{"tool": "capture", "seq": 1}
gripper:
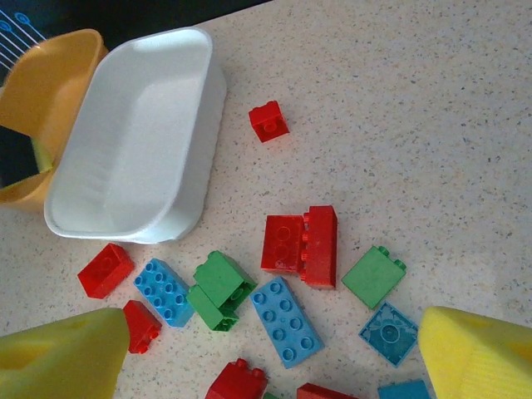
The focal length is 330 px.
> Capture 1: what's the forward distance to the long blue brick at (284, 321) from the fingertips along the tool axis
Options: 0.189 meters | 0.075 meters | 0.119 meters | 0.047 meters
0.119 meters
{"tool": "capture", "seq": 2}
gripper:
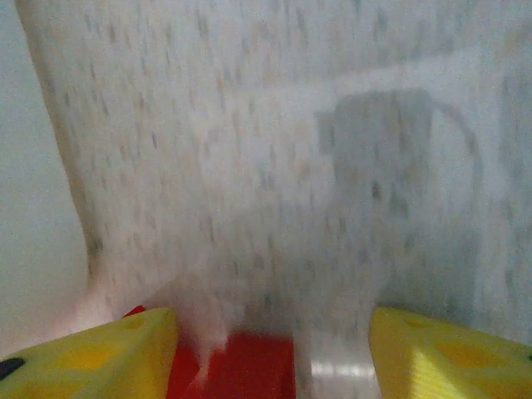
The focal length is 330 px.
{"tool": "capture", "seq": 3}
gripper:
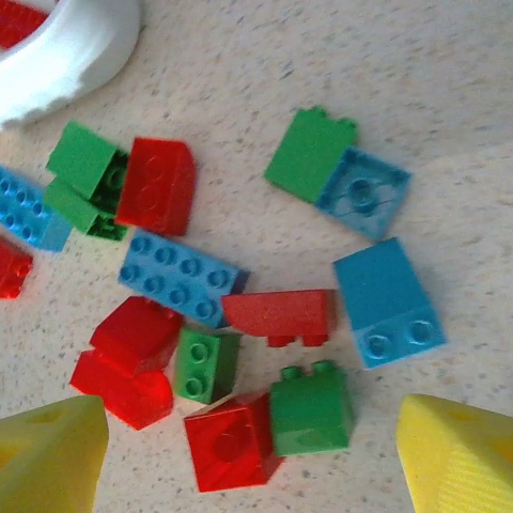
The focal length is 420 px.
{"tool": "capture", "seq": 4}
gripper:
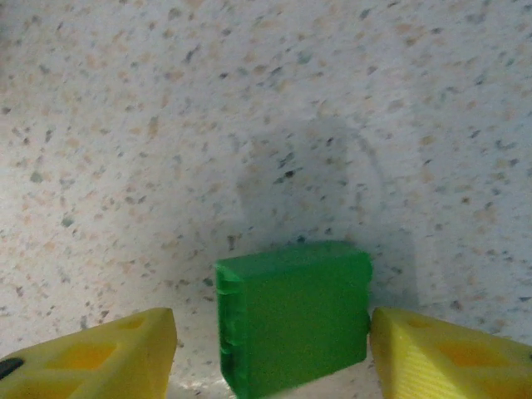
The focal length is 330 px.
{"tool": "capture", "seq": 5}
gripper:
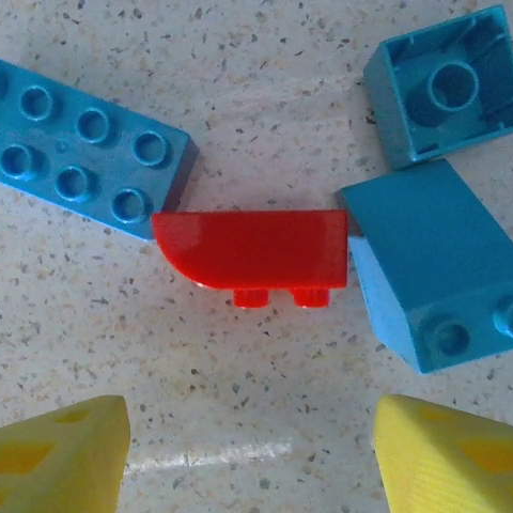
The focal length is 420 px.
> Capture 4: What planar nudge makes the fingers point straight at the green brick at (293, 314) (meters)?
right: 0.005 meters, up: 0.010 meters
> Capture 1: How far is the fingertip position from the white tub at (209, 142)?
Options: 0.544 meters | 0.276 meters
0.276 meters
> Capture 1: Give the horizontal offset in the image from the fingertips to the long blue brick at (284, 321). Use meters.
right: 0.012 meters
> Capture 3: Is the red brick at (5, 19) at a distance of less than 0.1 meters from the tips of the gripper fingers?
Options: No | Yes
No
